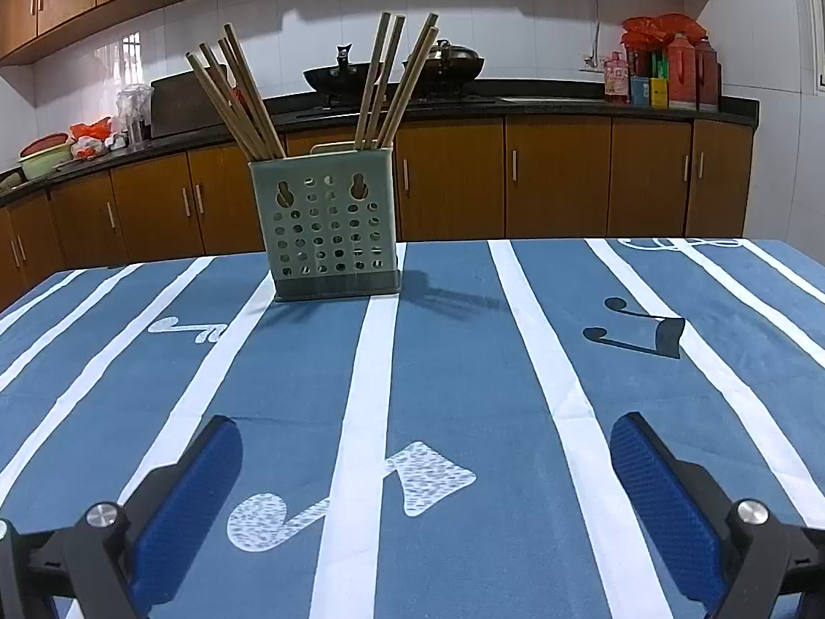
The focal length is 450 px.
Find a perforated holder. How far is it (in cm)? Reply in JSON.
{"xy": [326, 203], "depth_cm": 39.4}
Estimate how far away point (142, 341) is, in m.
0.369
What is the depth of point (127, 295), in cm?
46.8
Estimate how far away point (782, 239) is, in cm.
141.1
